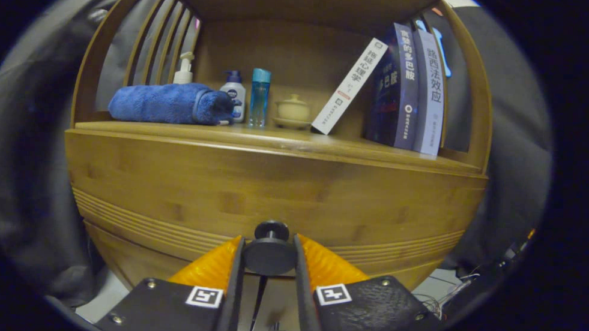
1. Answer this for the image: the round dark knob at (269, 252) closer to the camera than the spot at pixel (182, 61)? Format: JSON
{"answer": true}
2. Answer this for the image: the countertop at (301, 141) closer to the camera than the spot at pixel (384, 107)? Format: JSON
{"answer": true}
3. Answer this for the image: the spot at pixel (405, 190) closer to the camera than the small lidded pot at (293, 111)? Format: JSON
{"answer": true}
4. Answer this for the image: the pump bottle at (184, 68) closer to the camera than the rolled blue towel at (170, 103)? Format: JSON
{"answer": false}
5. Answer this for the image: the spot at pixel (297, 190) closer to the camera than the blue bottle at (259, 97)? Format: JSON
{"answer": true}
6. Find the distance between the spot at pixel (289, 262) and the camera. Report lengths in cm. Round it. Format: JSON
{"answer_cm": 12}
